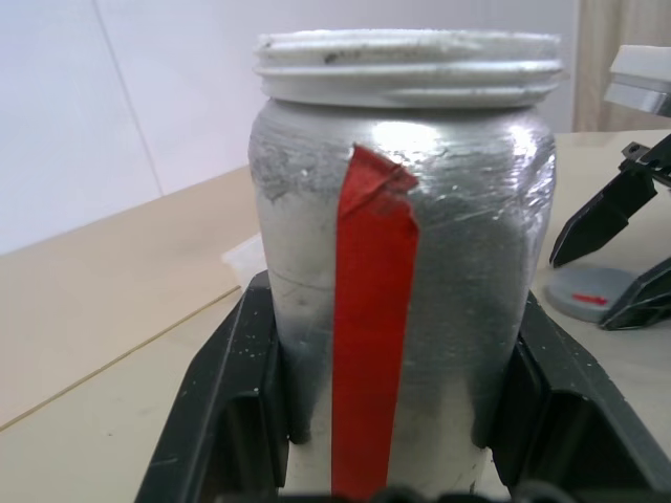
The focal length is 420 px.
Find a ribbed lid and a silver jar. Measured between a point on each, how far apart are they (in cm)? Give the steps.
Ribbed lid: at (451, 78), depth: about 5.2 cm
Silver jar: at (441, 102), depth: about 5.3 cm
Offset across the image: about 0.3 cm
Depth offset = 5.3 - 5.2 = 0.1 cm
Distance = sqrt(offset across the image^2 + depth offset^2) = sqrt(0.3^2 + 0.1^2) = 0.3 cm
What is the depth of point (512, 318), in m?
0.061
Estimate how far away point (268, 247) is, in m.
0.062
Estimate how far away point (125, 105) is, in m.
0.581
